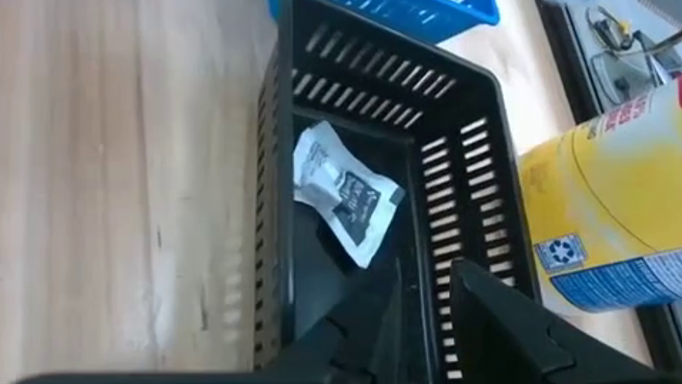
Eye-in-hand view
How far from the camera would you say pixel (471,76) is? -> The range from the camera to pixel (471,76) is 0.209 m.
Depth reading at pixel (44,13)? -> Pixel (44,13) is at a depth of 0.170 m.
What's the distance from my viewpoint to pixel (226,80)? -> The z-distance from the camera to pixel (226,80) is 0.200 m.
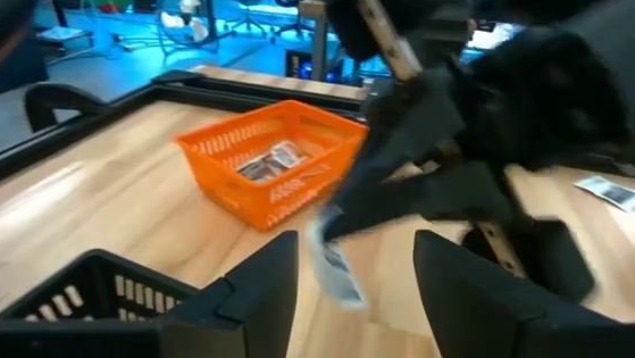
How far from the camera would you say pixel (586,332) is? -> The range from the camera to pixel (586,332) is 0.045 m.
Depth reading at pixel (183,14)? -> Pixel (183,14) is at a depth of 3.898 m.
What's the distance from my viewpoint to pixel (352,31)? -> The z-distance from the camera to pixel (352,31) is 0.177 m.
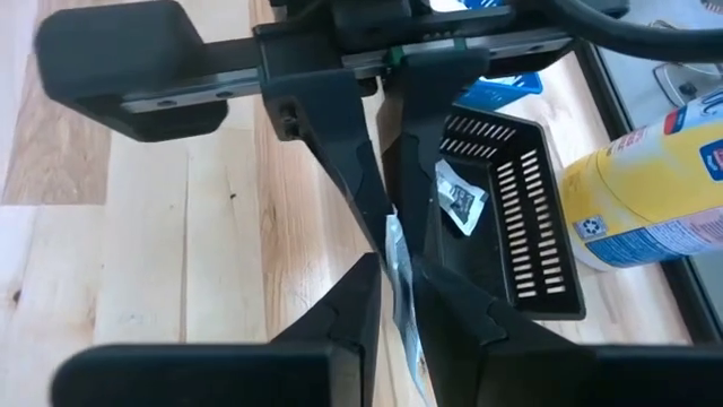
How far from the camera would you say pixel (423,183) is? -> The range from the camera to pixel (423,183) is 0.127 m.
Depth reading at pixel (66,117)? -> Pixel (66,117) is at a depth of 0.221 m.
What's the distance from my viewpoint to pixel (304,259)? -> The z-distance from the camera to pixel (304,259) is 0.243 m.
